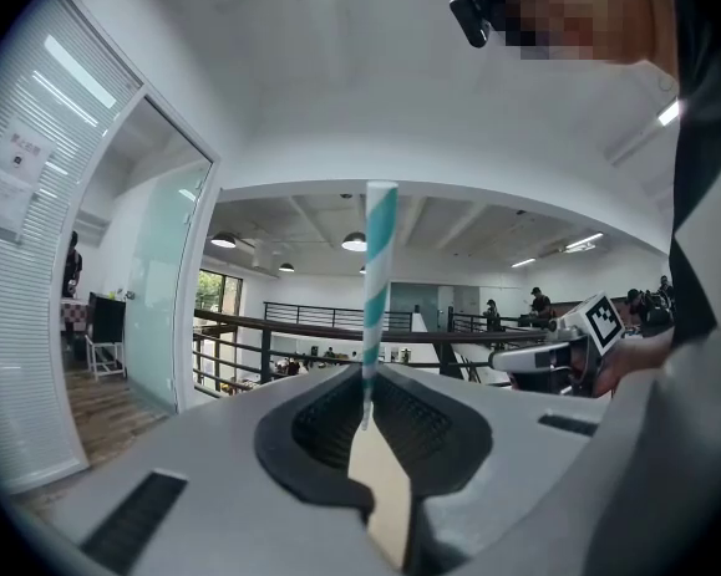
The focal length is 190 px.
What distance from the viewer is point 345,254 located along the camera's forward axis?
6987mm

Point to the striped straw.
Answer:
(377, 288)

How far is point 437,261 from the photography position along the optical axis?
6830mm

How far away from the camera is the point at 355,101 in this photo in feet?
4.647

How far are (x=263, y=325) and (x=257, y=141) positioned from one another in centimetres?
181.0

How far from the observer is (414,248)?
6914 mm

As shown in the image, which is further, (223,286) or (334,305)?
(334,305)

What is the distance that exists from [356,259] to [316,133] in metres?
5.551

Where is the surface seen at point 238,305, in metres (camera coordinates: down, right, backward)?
(0.644, -4.220, -5.916)

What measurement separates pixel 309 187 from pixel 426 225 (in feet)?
15.263

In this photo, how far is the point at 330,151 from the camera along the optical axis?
1.382 m

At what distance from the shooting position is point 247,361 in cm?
595.3

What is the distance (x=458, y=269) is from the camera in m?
6.740

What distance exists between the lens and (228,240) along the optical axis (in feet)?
10.218

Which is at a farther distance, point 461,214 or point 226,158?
point 461,214

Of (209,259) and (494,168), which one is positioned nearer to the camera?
(494,168)

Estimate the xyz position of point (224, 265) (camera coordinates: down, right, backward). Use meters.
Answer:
(-0.583, -3.810, -4.634)

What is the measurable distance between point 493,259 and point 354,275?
569.5cm
